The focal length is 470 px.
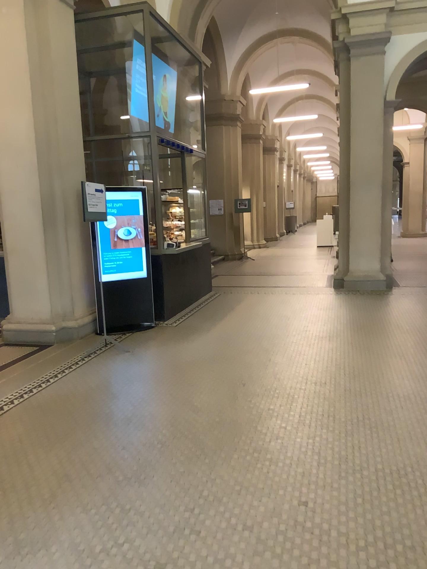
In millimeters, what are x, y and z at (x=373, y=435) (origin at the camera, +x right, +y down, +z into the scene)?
(1023, 982, 3043)

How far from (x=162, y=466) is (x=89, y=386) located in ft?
5.01

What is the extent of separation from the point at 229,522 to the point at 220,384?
5.86 feet

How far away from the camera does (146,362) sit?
467 cm

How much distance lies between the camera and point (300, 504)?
2367 mm

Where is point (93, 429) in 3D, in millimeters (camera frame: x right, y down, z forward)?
(-836, 1010, 3273)

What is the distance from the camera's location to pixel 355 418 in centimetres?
331

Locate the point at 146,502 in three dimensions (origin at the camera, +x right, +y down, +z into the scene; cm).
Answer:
(-35, 113, 243)

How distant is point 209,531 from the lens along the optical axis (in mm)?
2205

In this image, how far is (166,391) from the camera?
12.8 feet

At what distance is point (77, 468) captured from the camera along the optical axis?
2.77 m

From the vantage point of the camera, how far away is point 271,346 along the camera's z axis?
4.98 meters

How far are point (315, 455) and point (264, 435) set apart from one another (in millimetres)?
395

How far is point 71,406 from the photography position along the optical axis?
144 inches

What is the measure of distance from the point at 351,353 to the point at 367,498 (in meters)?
2.34

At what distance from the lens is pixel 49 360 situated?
486 centimetres

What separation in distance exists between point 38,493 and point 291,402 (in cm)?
188
